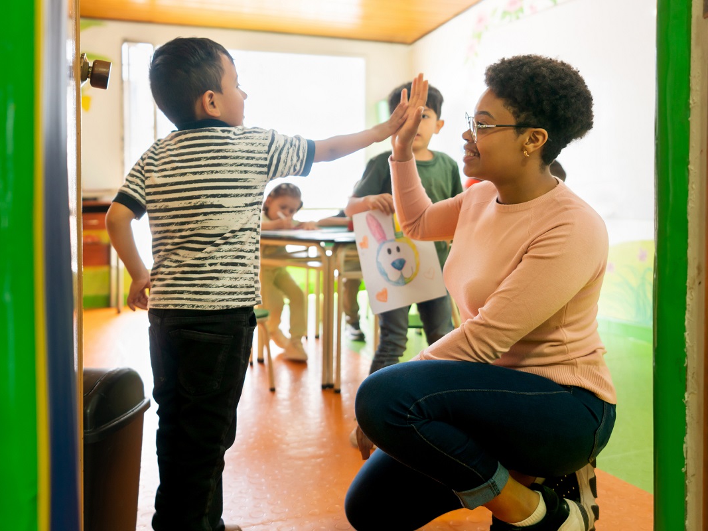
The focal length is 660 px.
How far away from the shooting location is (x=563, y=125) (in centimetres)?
136

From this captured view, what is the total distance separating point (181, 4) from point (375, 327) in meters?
4.19

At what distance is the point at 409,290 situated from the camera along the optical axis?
2.50 metres

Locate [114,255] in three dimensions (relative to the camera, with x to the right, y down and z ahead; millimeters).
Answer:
(-2161, -87, 5975)

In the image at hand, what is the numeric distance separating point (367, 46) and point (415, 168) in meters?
5.93

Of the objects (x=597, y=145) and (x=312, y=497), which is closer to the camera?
(x=312, y=497)

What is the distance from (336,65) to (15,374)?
6.99 meters

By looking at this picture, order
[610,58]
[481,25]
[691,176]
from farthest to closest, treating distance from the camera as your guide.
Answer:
[481,25] → [610,58] → [691,176]

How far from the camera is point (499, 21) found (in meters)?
5.51

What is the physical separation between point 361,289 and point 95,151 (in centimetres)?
288

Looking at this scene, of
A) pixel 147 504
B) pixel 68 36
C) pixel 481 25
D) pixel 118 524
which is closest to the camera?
pixel 68 36

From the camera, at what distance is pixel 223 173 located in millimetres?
1411

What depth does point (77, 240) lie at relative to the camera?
72cm

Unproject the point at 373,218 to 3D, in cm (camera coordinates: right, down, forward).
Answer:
(7, -18, 255)

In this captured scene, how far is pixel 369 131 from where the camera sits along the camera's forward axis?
1511 mm

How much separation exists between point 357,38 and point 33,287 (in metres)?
7.16

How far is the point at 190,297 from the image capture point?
4.54ft

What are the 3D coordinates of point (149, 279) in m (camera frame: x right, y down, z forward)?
(-0.46, 0.03, 1.48)

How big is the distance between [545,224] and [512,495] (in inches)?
20.3

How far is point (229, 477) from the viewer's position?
2.02 metres

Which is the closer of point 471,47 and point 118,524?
point 118,524

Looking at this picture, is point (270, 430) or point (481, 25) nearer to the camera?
point (270, 430)

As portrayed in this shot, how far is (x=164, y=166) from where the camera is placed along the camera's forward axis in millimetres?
1456
